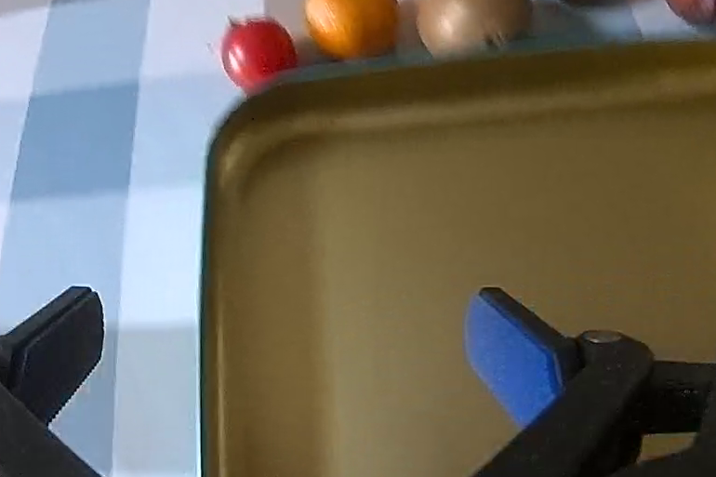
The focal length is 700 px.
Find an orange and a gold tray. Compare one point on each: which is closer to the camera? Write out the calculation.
Orange: pixel (348, 6), depth ≈ 30.7 cm
Gold tray: pixel (689, 199), depth ≈ 26.7 cm
Depths: 26.7 < 30.7
Answer: gold tray
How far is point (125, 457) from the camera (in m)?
0.25
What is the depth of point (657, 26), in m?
0.32
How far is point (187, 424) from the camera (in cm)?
25.3
